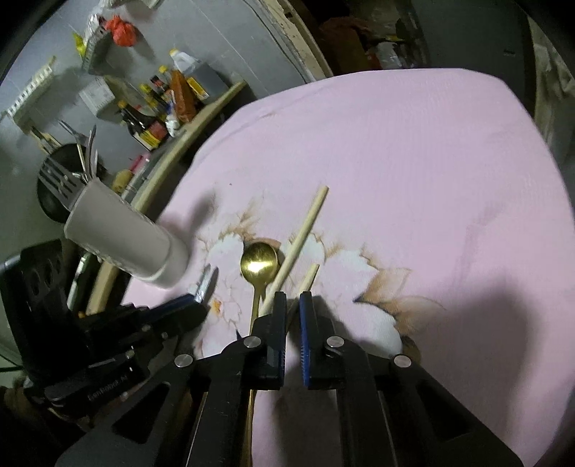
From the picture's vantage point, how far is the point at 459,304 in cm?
7.7

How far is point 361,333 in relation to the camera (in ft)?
0.32

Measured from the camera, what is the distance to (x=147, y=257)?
0.18 m

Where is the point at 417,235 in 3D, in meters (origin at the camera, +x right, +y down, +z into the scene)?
(0.068, -0.003, 0.104)

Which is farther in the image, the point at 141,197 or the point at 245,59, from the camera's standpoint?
the point at 245,59

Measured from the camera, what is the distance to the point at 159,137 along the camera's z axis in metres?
0.65

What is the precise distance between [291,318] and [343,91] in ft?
0.80

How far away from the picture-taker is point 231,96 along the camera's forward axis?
546 mm

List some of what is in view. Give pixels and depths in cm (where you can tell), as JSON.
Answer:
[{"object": "holder", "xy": [126, 244], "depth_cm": 15.8}, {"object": "gold spoon", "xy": [260, 264], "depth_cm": 13.4}, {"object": "slotted spatula", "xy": [59, 180]}]

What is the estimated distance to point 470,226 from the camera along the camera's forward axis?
89 mm

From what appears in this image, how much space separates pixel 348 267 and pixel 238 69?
72.9cm

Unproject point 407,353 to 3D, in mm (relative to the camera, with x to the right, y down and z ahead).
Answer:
(53, 50, 80)

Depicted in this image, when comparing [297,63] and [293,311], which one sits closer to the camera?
[293,311]

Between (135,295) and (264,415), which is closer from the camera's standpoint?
(264,415)

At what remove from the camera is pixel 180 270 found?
0.20 metres

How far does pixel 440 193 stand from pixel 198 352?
0.617ft

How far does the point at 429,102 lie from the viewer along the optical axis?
141mm

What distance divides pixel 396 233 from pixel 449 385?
0.08 metres
